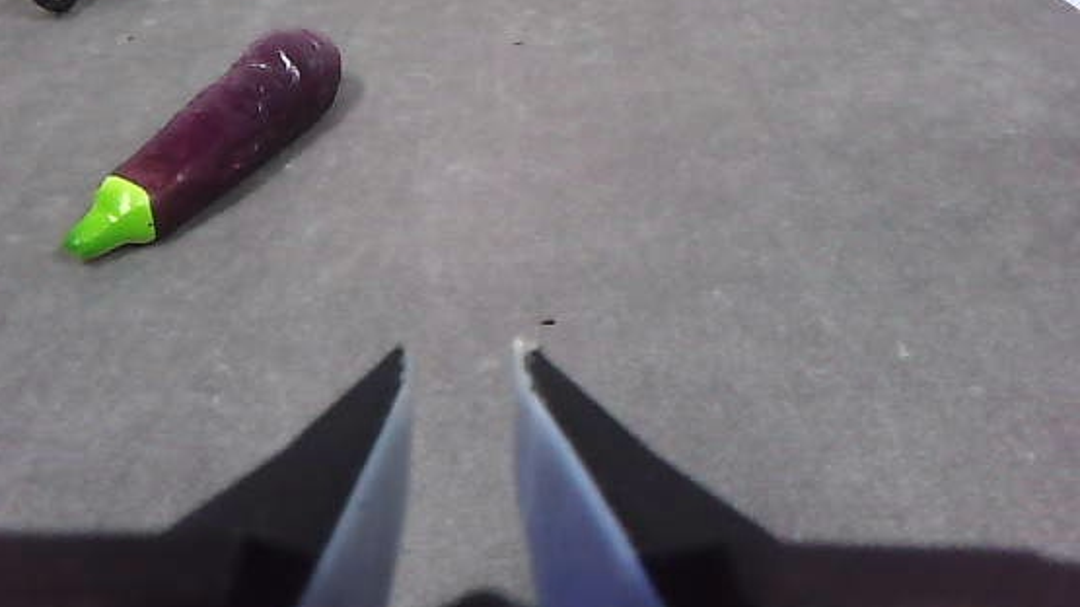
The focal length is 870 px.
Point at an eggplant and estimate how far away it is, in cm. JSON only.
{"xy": [277, 88], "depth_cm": 38.7}
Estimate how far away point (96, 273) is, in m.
0.33
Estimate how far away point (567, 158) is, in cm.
40.7
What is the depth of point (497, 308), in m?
0.32
